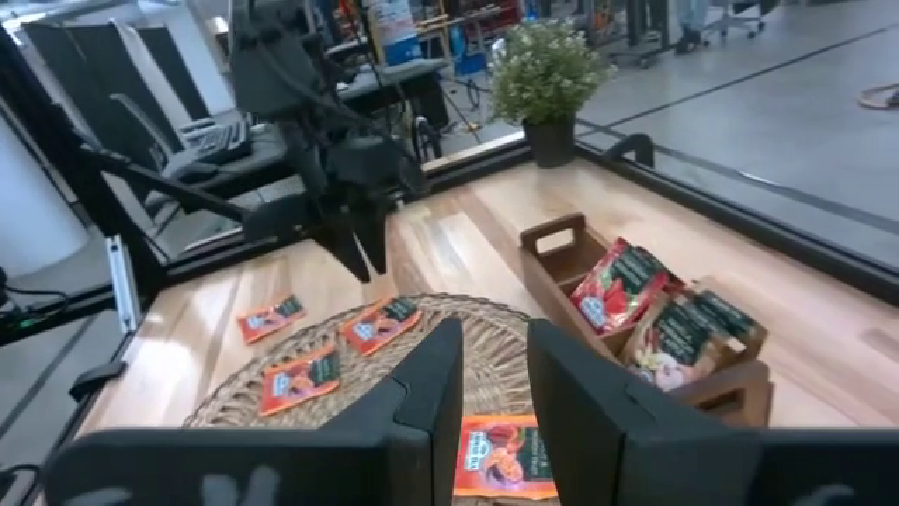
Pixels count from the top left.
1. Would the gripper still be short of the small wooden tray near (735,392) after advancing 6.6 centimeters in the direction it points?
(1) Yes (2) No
1
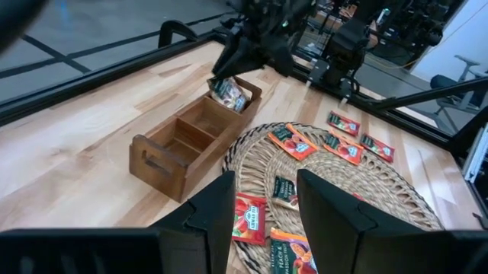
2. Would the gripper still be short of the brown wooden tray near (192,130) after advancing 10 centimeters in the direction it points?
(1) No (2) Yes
2
